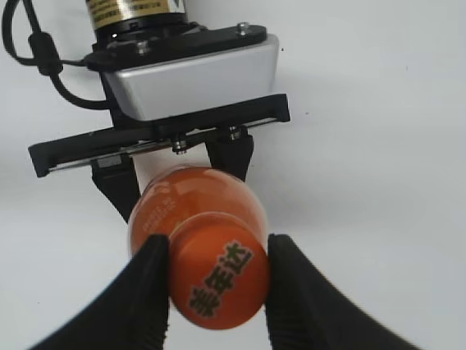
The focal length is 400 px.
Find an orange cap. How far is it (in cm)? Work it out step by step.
Pixel: (220, 271)
Edge pixels: (219, 214), (219, 329)
Size in pixels = 329 - 214 = 115 px
Real size ~ 3.0 cm
Distance = focal length * real size / size in pixels = 400 * 3.0 / 115 = 10.4 cm
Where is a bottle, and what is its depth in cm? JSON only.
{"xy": [211, 217], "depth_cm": 11.4}
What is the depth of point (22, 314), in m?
0.330
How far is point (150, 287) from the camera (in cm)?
9.0
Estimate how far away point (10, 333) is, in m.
0.329
